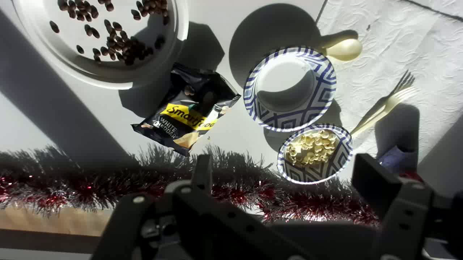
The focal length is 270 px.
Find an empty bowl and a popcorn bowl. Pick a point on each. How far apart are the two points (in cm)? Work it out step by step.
Empty bowl: at (289, 86), depth ≈ 45.7 cm
Popcorn bowl: at (311, 173), depth ≈ 54.3 cm
Difference across the image ≈ 17.6 cm
Depth difference = 54.3 − 45.7 = 8.6 cm
Total distance = √(difference across the image² + depth difference²) = √(17.6² + 8.6²) = 19.6 cm
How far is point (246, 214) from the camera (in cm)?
9.1
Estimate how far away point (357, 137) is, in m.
0.53
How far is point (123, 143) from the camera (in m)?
0.52
